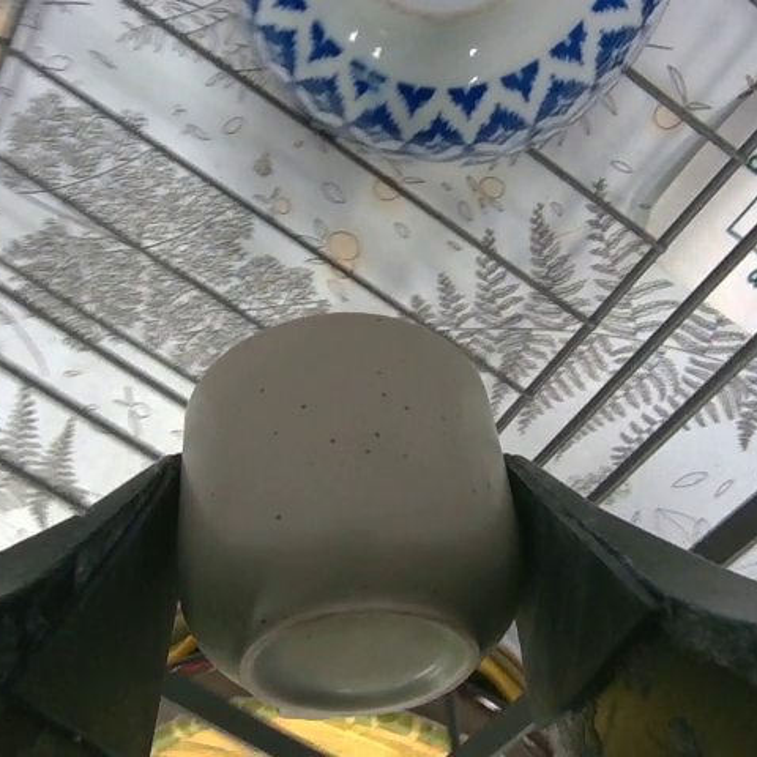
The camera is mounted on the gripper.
1. Looking at the picture, what's the actual width of the small pale olive cup at (343,538)?
5.6 centimetres
2. Which lies at the greater depth: the small pale olive cup at (343,538) or the blue-patterned bowl at (453,65)?
the blue-patterned bowl
